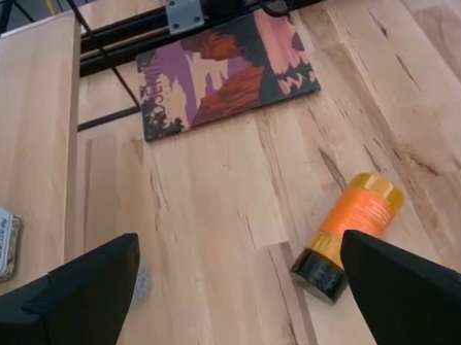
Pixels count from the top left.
Looking at this image, would you say the black cap at (317, 273) sits more than 10 inches from the gripper's fingertips in a direct line? Yes or no? No
The orange bottle at (369, 204) needs to end up where the black cap at (317, 273) is; how far left/right, up/down and forward/back should it go by the camera's axes? Use inches. Count right and up and forward as positive. [-1.9, -2.1, -0.5]
